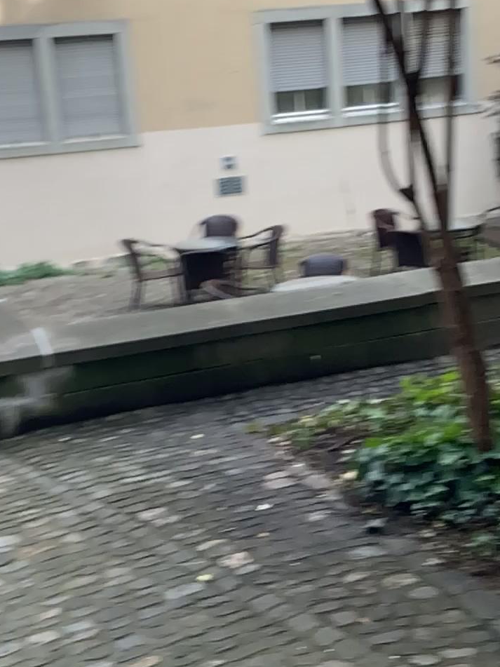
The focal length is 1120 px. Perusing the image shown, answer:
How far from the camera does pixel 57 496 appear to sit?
4.62 m

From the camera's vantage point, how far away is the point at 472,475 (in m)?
4.01

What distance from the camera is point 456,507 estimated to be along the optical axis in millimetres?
3918

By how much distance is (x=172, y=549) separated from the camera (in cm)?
393
